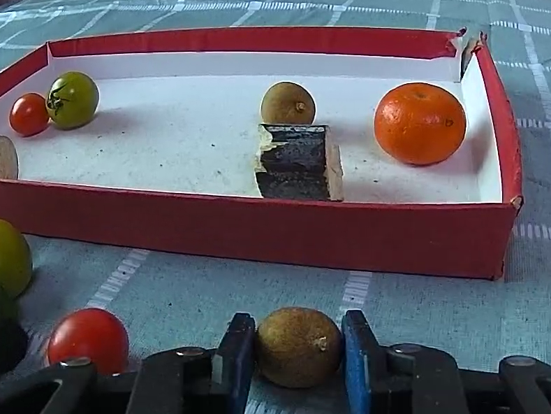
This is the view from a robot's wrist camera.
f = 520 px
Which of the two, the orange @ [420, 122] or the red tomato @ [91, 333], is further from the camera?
The orange
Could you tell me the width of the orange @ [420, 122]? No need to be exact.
5 centimeters
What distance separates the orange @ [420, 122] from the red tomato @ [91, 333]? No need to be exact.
17 centimeters
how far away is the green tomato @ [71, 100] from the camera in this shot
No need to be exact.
29 centimeters
